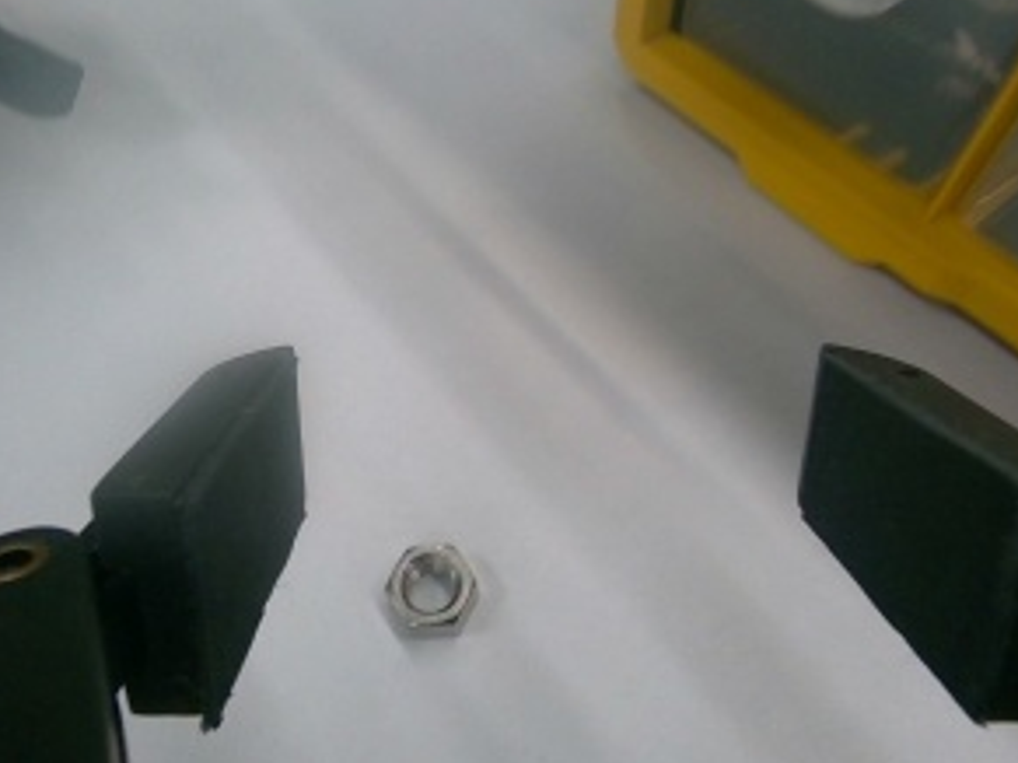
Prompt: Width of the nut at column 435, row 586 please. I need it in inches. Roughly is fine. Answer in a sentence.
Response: The estimated width of the nut at column 435, row 586 is 1 in.

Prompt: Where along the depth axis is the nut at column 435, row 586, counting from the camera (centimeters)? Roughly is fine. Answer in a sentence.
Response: The camera is separated from the nut at column 435, row 586 by 20 cm.

